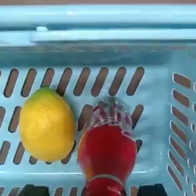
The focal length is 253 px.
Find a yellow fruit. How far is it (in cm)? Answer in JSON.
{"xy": [47, 124], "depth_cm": 26.8}
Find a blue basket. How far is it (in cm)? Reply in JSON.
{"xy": [96, 16], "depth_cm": 12.0}
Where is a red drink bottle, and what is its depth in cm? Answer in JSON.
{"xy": [107, 150], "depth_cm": 18.8}
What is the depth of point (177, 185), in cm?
28.8
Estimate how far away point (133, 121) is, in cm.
32.2
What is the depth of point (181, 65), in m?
0.257
